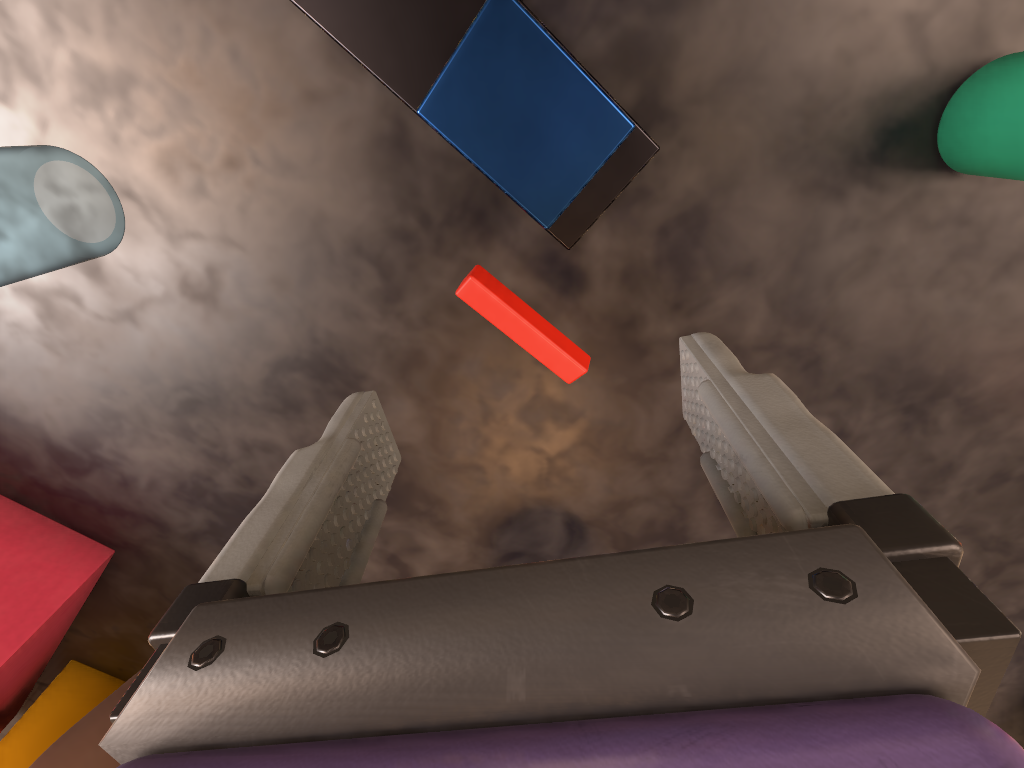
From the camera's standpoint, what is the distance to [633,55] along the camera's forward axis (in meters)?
0.265

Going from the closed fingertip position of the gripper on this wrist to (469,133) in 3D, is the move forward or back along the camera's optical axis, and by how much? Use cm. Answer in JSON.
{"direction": "forward", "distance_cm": 6.3}

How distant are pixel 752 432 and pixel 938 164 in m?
0.311

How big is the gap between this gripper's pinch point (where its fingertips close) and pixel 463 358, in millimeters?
211

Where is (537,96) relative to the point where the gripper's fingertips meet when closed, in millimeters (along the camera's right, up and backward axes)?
(5, 131, -55)

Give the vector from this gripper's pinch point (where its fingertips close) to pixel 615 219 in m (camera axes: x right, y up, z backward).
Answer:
(0.061, 0.111, -0.153)

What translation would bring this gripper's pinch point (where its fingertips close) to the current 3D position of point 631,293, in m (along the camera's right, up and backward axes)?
(0.077, 0.068, -0.176)

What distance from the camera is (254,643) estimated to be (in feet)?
0.209

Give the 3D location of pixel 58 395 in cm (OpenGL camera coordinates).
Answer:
(-37.3, -0.9, -39.3)

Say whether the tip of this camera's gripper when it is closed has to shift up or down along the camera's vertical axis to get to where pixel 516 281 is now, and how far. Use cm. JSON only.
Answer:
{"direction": "up", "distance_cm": 7.6}

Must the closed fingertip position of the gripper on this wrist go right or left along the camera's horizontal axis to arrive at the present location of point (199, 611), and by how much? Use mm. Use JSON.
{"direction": "left", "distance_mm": 52}

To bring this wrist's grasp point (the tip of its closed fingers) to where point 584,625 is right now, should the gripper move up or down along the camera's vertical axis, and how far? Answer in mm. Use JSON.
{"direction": "down", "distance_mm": 23}

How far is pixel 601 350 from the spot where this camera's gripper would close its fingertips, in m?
0.208

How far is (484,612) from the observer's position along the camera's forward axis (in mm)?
60

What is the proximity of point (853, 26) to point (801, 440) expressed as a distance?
29.0cm

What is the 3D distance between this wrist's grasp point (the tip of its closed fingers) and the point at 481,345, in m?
0.205

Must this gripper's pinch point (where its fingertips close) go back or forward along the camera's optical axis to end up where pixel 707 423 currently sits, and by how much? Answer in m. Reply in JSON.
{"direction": "back", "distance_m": 0.029}

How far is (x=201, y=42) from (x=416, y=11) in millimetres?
126

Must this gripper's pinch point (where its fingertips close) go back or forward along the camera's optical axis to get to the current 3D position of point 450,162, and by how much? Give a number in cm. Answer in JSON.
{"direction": "forward", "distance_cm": 14.2}

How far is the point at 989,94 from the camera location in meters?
0.242
